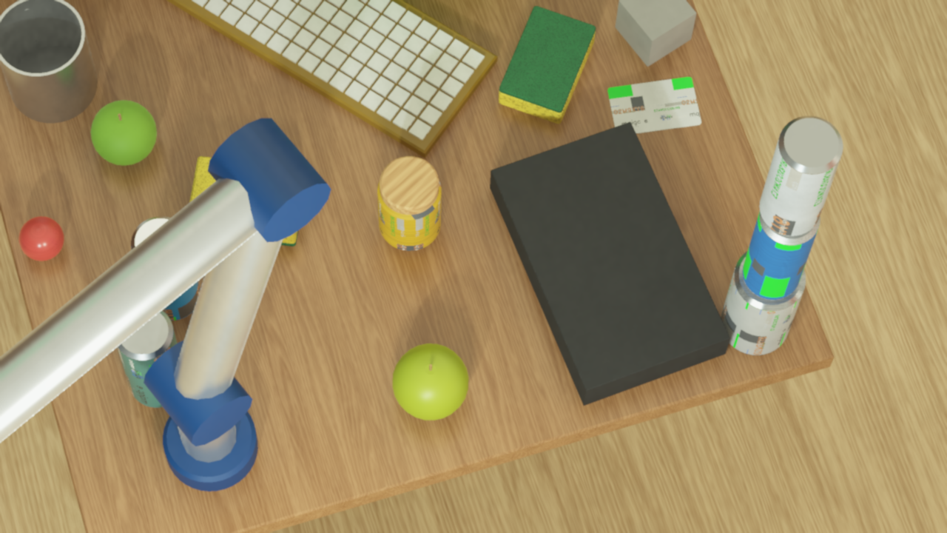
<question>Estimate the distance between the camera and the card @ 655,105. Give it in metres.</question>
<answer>Approx. 2.48 m.</answer>
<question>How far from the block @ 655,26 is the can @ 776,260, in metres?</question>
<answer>Approx. 0.37 m.</answer>
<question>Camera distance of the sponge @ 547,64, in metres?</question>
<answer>Approx. 2.47 m.</answer>
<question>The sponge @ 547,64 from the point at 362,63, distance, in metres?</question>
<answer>Approx. 0.18 m.</answer>
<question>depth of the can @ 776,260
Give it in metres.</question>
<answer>Approx. 2.19 m.</answer>
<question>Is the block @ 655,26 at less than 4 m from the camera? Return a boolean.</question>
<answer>True</answer>
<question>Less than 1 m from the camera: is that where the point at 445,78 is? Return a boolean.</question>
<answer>False</answer>
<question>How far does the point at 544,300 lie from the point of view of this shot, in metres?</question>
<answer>Approx. 2.37 m.</answer>
